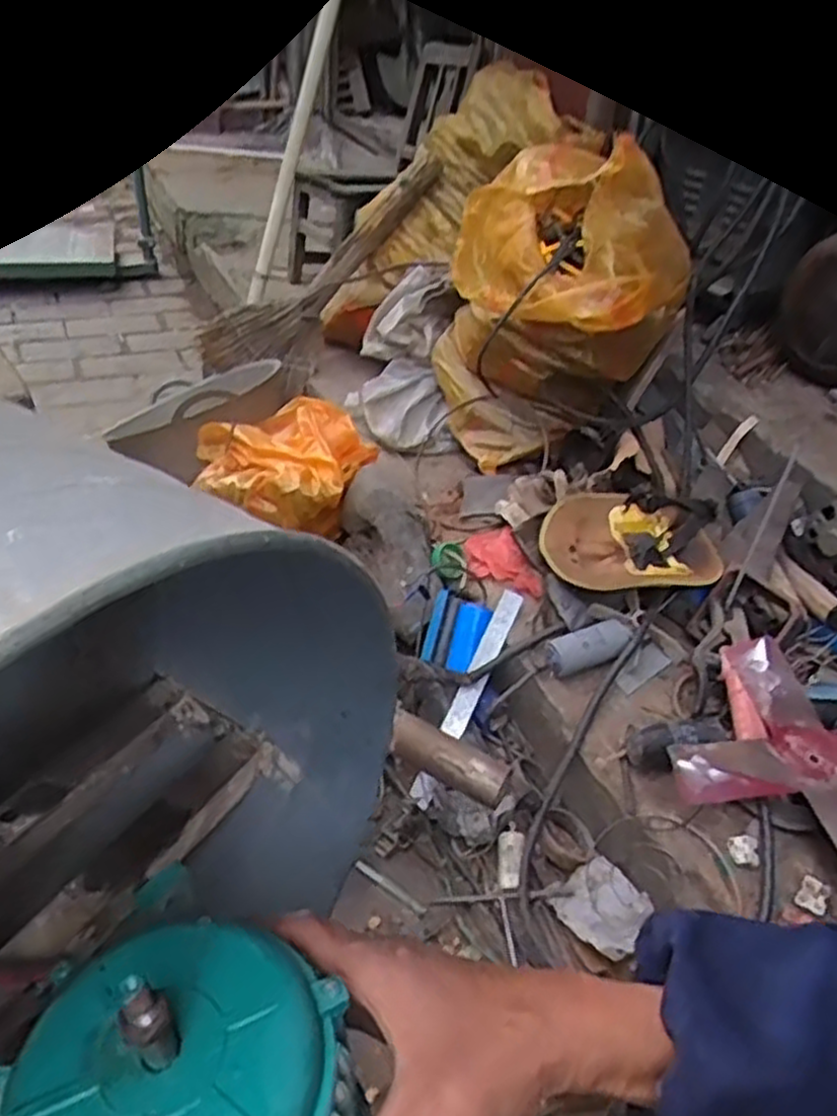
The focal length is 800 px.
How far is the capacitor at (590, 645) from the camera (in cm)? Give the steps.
Edges: (548, 663), (632, 631)
Physical size ≈ 11.8 cm
Apparent size = √((632 − 548)² + (663 − 631)²) = 90 px
Distance = focal length × physical size / apparent size = 800 × 11.8 / 90 = 104.9 cm
